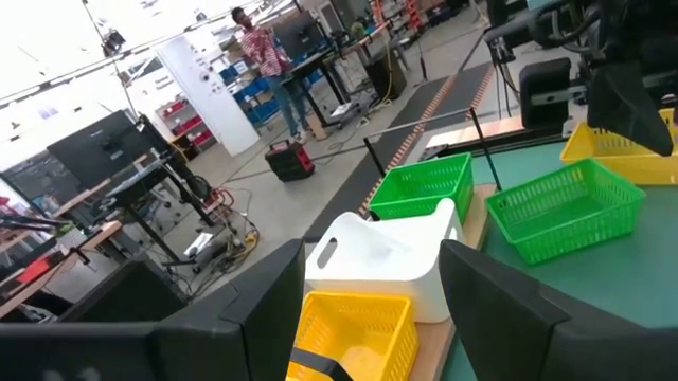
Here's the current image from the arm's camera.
Distance from the claw tips to the yellow basket at (356,329) is estimated at 38.8 cm.
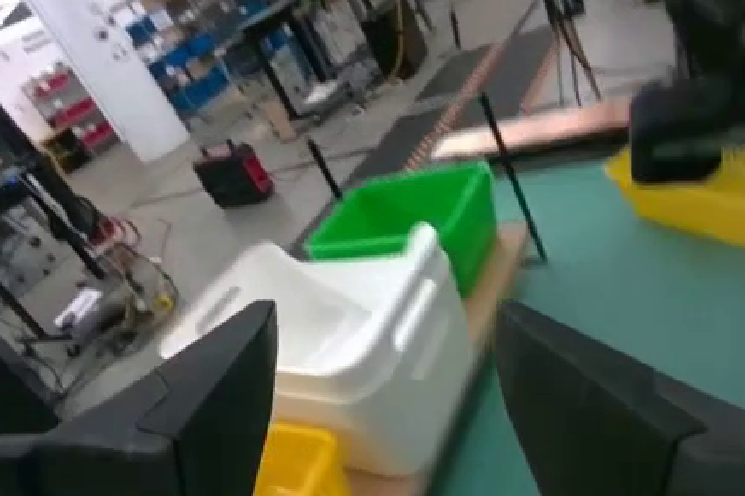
Distance from the claw tips to the yellow basket at (732,207) is estimated at 43.6 cm.
